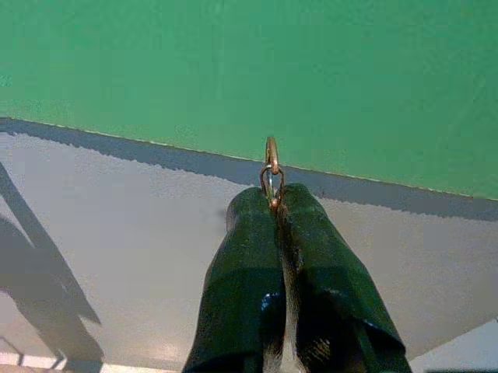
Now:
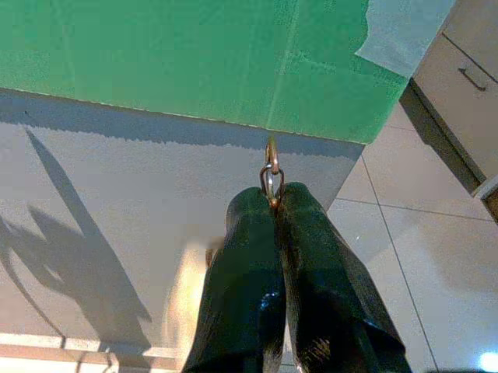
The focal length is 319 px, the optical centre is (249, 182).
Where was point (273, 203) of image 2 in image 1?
on the gripper
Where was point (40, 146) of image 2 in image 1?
hidden
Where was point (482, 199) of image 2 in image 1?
out of view
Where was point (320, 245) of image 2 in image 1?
on the gripper
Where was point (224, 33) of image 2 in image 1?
out of view
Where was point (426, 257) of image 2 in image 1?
out of view
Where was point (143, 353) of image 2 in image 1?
out of view
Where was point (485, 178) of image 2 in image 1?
out of view
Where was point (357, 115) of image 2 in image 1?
out of view
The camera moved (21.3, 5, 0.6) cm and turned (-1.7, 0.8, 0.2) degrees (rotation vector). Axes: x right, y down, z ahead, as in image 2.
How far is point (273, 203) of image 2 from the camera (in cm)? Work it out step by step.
Same point in image 1: it moves with the camera, so can't triangulate
Estimated depth ≈ 9.4 cm
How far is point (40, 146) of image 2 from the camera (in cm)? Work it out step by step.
Same point in image 1: hidden, so can't triangulate
Estimated depth ≈ 24.2 cm
